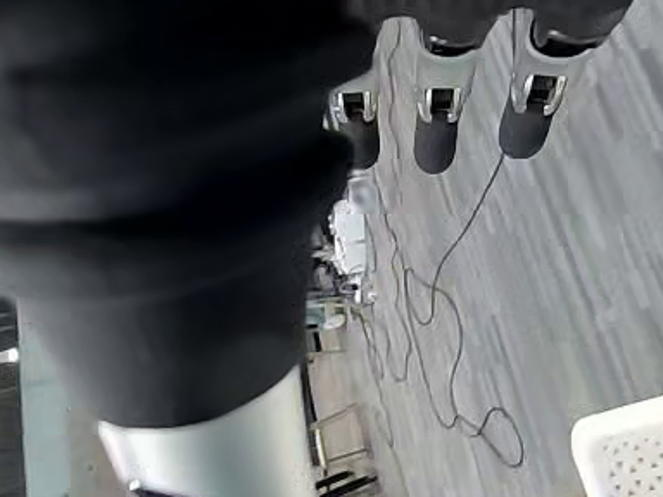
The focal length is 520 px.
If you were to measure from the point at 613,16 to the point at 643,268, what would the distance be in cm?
104.1

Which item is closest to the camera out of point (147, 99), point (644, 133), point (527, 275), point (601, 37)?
point (147, 99)

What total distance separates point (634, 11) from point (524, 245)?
0.693m

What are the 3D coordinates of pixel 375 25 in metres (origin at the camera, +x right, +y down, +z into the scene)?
(0.005, -0.028, 0.062)

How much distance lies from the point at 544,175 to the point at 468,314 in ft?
2.650

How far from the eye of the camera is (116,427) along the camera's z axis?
0.217ft

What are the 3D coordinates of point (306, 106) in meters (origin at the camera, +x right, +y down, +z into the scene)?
(-0.003, -0.015, 0.054)

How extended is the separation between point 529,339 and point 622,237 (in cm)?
57.4

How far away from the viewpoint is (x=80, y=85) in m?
0.044

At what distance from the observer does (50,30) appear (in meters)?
0.041

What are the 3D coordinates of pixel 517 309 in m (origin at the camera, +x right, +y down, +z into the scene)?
(0.553, 0.183, 1.523)

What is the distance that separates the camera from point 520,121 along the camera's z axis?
0.145 metres

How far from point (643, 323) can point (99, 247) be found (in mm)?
1149

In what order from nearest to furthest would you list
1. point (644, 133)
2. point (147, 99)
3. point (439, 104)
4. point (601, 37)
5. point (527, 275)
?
point (147, 99), point (601, 37), point (439, 104), point (644, 133), point (527, 275)

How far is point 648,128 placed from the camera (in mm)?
861

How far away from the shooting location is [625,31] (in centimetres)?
85.7

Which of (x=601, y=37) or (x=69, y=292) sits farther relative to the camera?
(x=601, y=37)

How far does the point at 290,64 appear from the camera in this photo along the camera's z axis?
49mm

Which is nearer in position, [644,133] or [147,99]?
[147,99]

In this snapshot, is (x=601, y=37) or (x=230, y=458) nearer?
(x=230, y=458)

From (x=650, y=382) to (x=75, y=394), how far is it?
3.917 feet

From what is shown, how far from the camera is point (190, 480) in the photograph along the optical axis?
68mm

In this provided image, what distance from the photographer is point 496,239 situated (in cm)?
155.1
